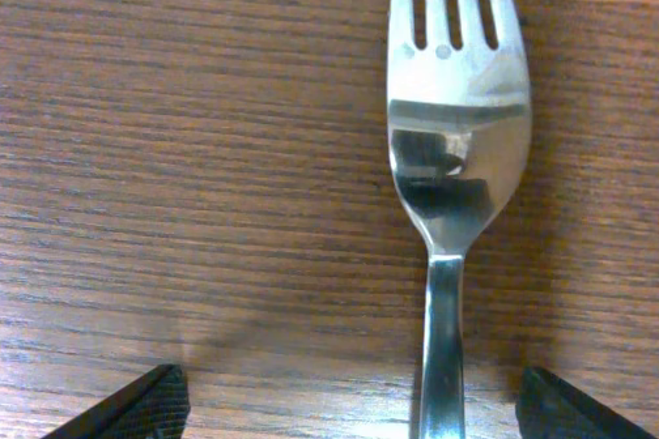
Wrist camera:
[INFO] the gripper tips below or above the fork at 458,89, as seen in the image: Below
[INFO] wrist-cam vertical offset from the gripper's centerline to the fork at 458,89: Up: 6 cm
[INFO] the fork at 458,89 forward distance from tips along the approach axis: 1 cm
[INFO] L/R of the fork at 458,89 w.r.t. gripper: Right
